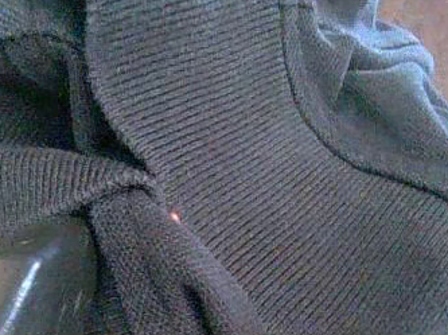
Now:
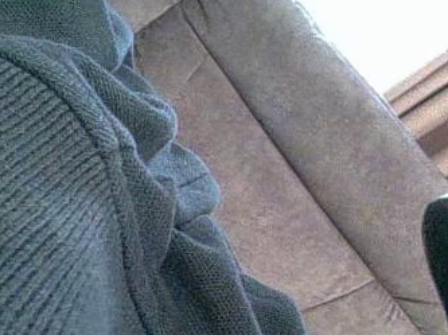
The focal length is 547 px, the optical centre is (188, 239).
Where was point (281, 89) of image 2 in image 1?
out of view
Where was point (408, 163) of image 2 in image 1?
out of view
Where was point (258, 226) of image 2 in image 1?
out of view
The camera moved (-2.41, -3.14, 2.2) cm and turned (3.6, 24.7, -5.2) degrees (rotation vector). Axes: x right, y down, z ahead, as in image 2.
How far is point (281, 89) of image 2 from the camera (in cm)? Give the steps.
Match in image 1: out of view, so can't triangulate
Depth by eye ≈ 96.0 cm
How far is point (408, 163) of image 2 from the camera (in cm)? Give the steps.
Match in image 1: out of view, so can't triangulate
Depth by eye ≈ 100.6 cm
